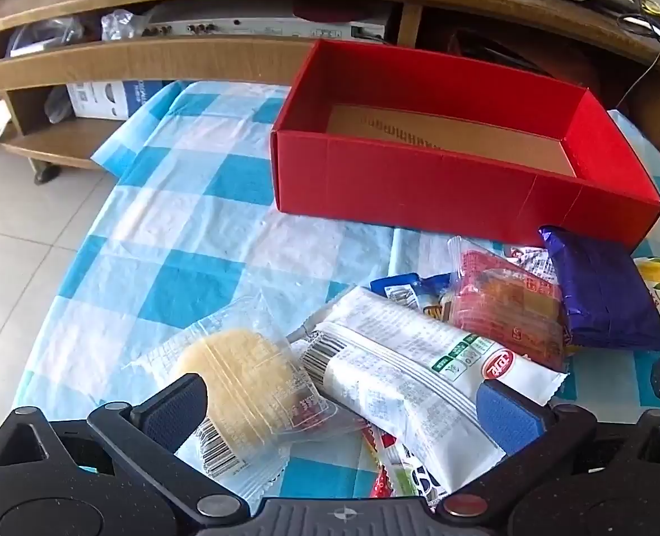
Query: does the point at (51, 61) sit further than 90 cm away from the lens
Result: no
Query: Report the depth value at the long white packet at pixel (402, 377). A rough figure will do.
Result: 17 cm
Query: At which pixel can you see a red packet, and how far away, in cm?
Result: (508, 301), 21 cm
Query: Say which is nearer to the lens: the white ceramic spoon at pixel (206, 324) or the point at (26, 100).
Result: No white ceramic spoon in view, so I can't say.
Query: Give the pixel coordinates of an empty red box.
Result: (434, 182)
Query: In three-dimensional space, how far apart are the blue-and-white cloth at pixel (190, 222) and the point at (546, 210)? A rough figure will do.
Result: 25 cm
